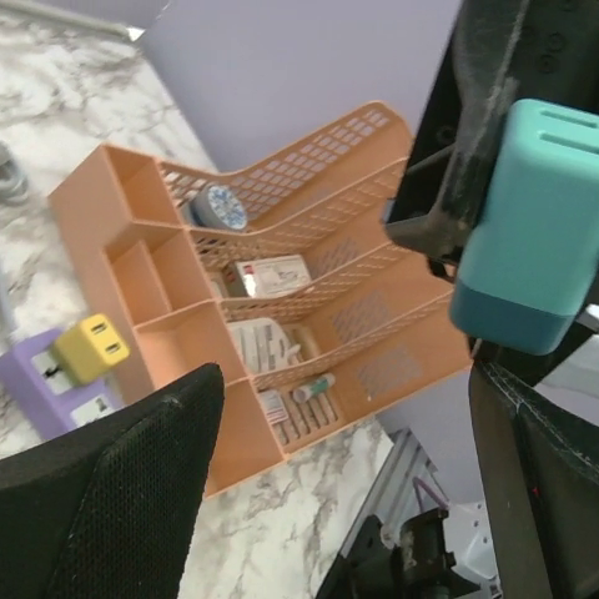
Query: For alignment with the yellow plug, what lateral step should the arm take? I need it in centimeters. Round it. Answer in a sentence.
Result: The left/right displacement of the yellow plug relative to the tool tip is 20cm to the left.
Query: How far must you still advance to be level with the yellow plug? I need it in centimeters. Round it. Answer in a sentence.
Result: Depth-wise, along the approach, the yellow plug lies in front of the fingers by 15cm.
